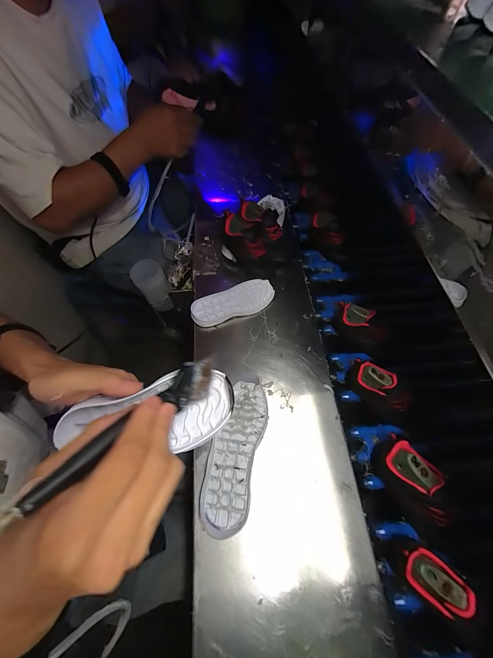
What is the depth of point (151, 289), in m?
0.620
